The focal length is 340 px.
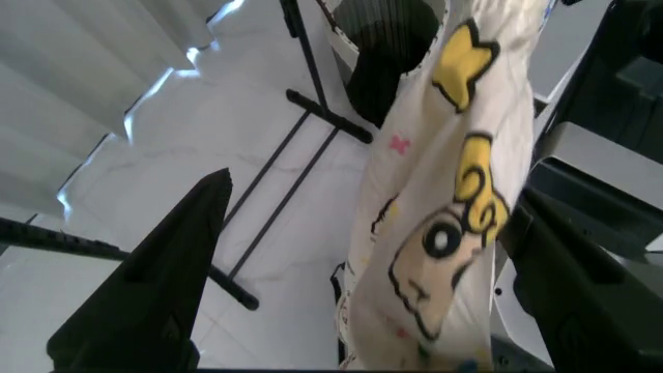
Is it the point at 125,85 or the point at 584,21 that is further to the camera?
the point at 125,85

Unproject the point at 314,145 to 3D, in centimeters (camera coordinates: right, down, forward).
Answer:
(-6.1, -16.2, 129.3)

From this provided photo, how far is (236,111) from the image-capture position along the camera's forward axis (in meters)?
1.400

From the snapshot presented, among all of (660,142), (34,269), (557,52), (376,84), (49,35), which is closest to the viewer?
(660,142)

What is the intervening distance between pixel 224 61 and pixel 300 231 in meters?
0.869

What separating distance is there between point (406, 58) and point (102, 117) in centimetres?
123.6

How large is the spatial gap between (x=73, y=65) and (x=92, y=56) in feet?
0.251

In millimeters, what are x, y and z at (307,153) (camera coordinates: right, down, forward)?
(-88, -129, 1286)

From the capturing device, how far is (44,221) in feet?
4.416

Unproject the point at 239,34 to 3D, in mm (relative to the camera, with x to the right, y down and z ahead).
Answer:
(-417, -706, 1540)

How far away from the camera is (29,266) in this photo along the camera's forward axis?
1294mm

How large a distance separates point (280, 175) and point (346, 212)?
294 mm

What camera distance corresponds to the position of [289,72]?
1.427 metres

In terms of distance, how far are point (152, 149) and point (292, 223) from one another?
699 mm

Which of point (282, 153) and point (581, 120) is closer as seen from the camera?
point (581, 120)

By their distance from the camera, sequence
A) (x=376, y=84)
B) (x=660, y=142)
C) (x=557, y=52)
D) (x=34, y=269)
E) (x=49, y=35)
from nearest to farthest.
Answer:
(x=660, y=142) → (x=376, y=84) → (x=557, y=52) → (x=49, y=35) → (x=34, y=269)

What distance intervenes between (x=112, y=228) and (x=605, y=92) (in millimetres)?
1514

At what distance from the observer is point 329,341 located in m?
1.051

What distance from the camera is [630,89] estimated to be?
0.391m

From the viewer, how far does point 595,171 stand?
35.6cm

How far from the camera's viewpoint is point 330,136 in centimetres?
129.1

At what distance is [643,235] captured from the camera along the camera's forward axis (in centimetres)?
35.7

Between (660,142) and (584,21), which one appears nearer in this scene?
(660,142)
